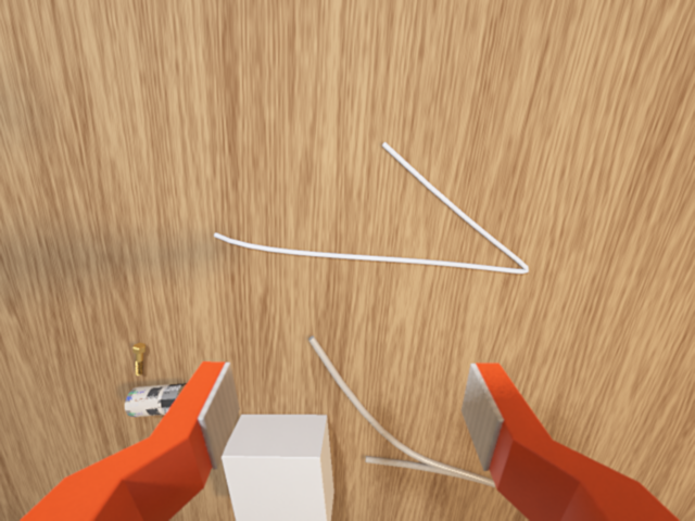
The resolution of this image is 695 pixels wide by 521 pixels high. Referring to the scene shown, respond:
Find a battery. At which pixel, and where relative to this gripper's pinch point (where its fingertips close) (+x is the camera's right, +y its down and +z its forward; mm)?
[152, 399], offset (-177, 84, 181)

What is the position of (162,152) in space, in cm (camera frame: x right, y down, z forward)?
(-14.1, -8.2, 24.1)

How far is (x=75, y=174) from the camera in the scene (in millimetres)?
250

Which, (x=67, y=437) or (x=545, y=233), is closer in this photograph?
(x=545, y=233)

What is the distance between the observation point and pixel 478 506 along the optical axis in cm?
33.2

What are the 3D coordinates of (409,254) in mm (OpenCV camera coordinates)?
(50, -5, 253)

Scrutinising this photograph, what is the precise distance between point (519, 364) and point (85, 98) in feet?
1.329

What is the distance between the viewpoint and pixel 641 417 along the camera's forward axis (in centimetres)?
28.6

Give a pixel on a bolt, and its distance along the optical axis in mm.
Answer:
(139, 357), 292 mm

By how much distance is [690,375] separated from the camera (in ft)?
0.886

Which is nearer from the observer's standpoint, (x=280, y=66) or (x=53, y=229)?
(x=280, y=66)

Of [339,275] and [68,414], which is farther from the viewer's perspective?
[68,414]

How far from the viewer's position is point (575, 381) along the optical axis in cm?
27.9

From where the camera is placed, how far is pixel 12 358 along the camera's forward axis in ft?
1.018

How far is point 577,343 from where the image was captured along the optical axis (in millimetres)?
268

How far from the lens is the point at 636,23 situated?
198 mm

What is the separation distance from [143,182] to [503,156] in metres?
0.273

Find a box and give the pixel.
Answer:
(280, 468)

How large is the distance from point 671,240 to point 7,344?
58.4cm

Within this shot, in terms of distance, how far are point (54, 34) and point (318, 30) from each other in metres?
0.185
